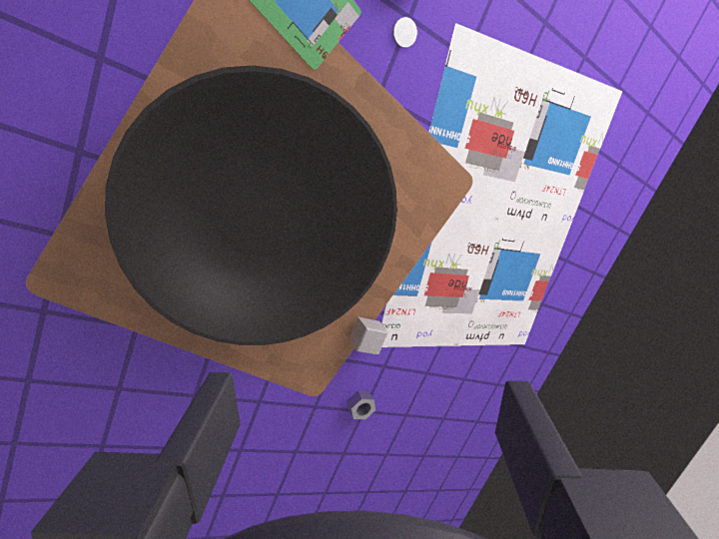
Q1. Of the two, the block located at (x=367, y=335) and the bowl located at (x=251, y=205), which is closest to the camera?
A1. The bowl

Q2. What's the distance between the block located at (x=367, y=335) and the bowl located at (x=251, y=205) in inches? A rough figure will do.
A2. 6 in

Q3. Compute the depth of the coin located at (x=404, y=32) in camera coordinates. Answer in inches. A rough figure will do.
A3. 11 in

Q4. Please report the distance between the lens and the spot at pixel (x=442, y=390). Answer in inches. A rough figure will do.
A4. 18 in

